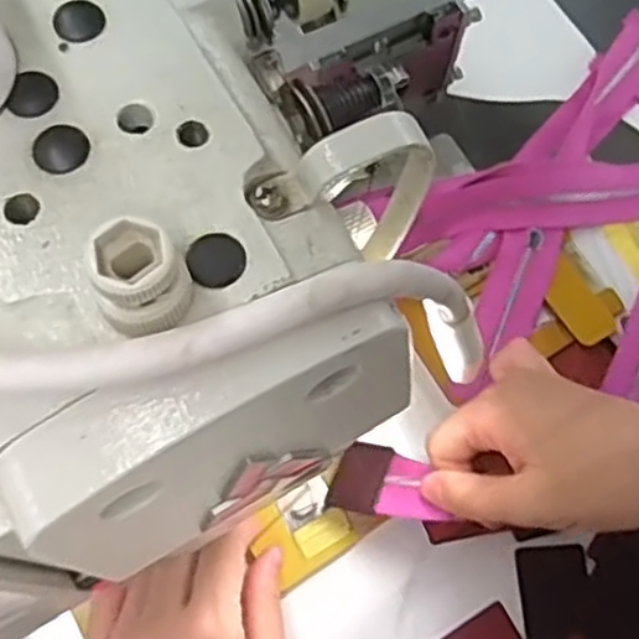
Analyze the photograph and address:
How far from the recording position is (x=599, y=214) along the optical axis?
1.565 ft

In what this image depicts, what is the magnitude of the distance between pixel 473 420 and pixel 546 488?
0.132 feet

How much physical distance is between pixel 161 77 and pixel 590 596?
331mm

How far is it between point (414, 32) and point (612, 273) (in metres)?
0.179

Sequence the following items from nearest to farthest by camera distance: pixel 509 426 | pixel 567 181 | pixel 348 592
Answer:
pixel 509 426 < pixel 348 592 < pixel 567 181

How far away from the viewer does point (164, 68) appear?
0.201 m

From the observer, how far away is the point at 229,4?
0.715 feet

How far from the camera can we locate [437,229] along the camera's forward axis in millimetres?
456

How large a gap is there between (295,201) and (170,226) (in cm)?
3.0

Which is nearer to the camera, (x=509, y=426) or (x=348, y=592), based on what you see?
(x=509, y=426)

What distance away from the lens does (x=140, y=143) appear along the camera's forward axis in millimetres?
193

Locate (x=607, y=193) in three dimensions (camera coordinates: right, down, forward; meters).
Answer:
(0.169, -0.074, 0.477)

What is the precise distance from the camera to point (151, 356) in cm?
16.5

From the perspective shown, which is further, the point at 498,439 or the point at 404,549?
the point at 404,549

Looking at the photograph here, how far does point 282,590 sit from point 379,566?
4.7 centimetres

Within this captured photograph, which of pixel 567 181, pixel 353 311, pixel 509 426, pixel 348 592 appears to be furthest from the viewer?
pixel 567 181

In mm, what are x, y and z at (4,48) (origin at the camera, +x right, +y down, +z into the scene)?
(-73, -63, 193)

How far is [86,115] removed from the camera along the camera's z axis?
19.4 centimetres

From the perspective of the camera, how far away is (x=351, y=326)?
0.182 meters

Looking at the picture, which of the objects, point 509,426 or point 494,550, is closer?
point 509,426

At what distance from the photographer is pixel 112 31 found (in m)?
0.203

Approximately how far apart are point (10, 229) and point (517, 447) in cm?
23.6

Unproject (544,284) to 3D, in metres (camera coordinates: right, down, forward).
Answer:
(0.124, -0.020, 0.455)
